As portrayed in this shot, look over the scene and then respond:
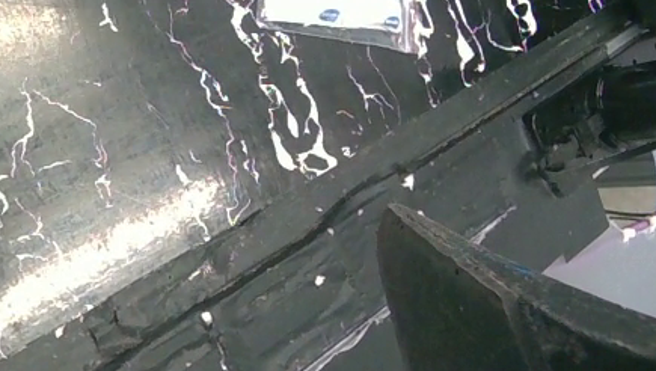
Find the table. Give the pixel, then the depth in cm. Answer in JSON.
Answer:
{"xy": [184, 222], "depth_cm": 34.8}

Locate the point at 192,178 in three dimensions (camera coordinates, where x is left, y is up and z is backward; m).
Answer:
(0.074, 0.003, -0.352)

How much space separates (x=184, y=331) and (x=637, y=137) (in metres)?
0.38

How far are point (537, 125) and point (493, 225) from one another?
9.0 cm

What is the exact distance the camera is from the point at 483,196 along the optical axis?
1.627ft

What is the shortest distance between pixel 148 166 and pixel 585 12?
1.375 ft

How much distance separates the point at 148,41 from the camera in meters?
0.34

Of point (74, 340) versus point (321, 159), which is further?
point (321, 159)

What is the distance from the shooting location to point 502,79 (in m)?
0.52

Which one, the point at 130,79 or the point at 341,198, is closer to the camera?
the point at 130,79

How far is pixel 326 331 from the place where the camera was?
1.328ft

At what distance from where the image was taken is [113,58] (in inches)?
12.82

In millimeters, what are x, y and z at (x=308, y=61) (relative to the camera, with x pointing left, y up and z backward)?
(13, 77, -405)

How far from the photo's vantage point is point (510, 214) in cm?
51.0

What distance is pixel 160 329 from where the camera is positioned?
341mm

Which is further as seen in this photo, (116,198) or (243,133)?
(243,133)

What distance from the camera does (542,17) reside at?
21.69 inches
